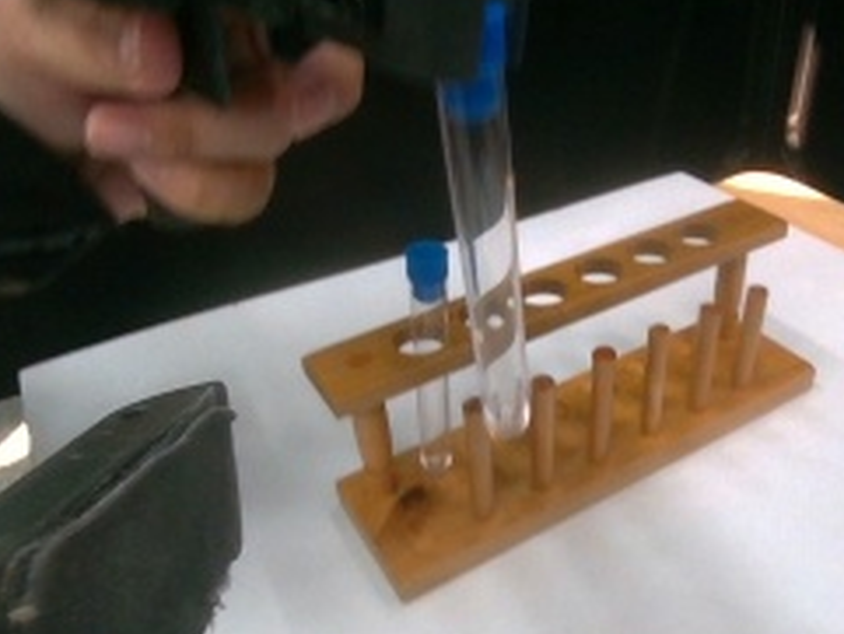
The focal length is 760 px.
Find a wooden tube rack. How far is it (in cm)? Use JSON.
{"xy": [663, 397], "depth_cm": 34.7}
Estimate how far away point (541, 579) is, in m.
0.311
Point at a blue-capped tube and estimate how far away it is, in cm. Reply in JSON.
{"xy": [471, 99], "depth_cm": 15.3}
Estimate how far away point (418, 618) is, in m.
0.299
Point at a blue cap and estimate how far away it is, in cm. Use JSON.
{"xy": [425, 253], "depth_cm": 27.1}
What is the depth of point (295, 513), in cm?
34.6
